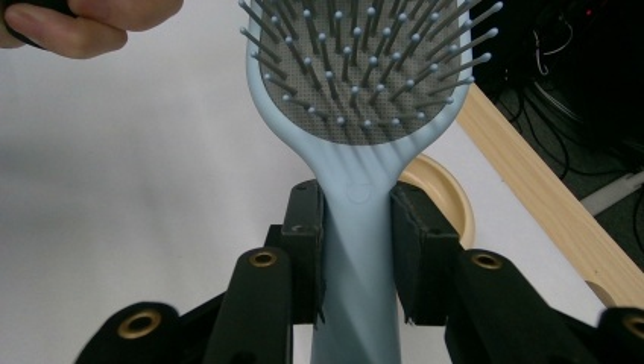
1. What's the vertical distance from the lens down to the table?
11.0 inches.
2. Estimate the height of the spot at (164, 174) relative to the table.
0.0 inches.
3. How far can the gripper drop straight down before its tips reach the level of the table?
7.1 inches.
